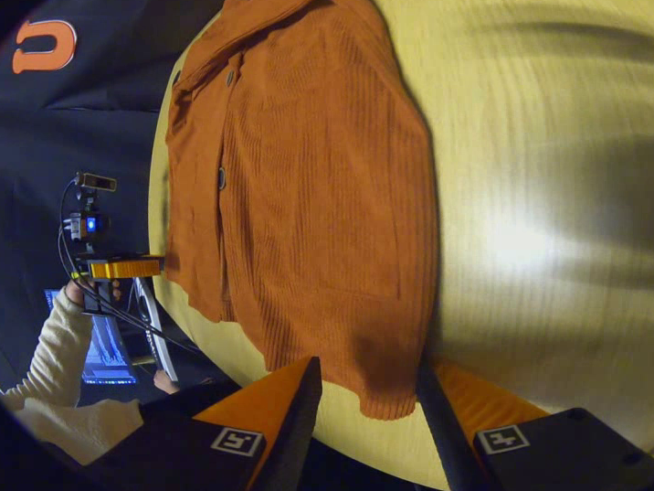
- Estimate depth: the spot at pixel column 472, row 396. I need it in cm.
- 8.9 centimetres
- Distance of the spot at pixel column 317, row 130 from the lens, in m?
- 0.177 metres
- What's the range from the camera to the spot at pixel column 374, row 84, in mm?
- 141 millimetres
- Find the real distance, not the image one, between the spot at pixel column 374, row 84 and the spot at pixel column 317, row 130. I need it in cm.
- 5.2 centimetres
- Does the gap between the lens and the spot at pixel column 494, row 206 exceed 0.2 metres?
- no
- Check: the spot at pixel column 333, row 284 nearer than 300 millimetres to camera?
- yes
